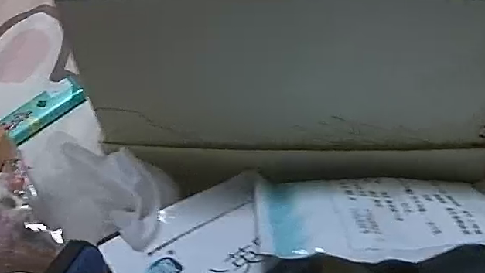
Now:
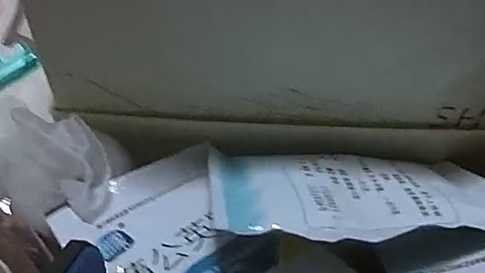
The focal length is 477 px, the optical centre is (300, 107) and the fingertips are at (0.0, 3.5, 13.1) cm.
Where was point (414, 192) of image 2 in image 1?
[455, 211]
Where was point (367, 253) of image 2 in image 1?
[409, 272]
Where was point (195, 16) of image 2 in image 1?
[236, 52]
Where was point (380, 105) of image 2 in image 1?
[420, 128]
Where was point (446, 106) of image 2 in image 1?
out of view
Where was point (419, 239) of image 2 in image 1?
[460, 257]
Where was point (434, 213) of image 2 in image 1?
[475, 231]
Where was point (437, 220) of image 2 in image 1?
[477, 238]
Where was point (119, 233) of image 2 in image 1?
[169, 260]
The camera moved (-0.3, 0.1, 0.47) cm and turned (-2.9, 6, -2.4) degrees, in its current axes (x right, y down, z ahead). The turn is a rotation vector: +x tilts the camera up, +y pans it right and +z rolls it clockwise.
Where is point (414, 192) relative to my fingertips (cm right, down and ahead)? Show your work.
Same point in image 1: (455, 211)
Lens distortion: too large to triangulate
Estimated depth ≈ 14.3 cm
Right of the camera = (x - centre x) × depth / focal length = (414 - 300) × 14.3 / 477 = 3.4 cm
Down from the camera = (y - centre y) × depth / focal length = (192 - 107) × 14.3 / 477 = 2.5 cm
From the fingertips = (right, down, depth) - fingertips = (3.4, 2.5, 14.3) - (0.0, 3.5, 13.1) = (3.4, -1.0, 1.2) cm
Would the fingertips close on that exact spot? maybe
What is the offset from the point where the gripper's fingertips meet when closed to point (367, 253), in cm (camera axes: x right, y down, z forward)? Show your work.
Same point in image 1: (409, 272)
Lens distortion: too large to triangulate
Estimated depth ≈ 14.3 cm
Right of the camera ≈ 2.1 cm
Down from the camera ≈ 4.5 cm
From the fingertips = (right, down, depth) - fingertips = (2.1, 4.5, 14.3) - (0.0, 3.5, 13.1) = (2.1, 1.0, 1.2) cm
Would the fingertips close on that exact spot? maybe
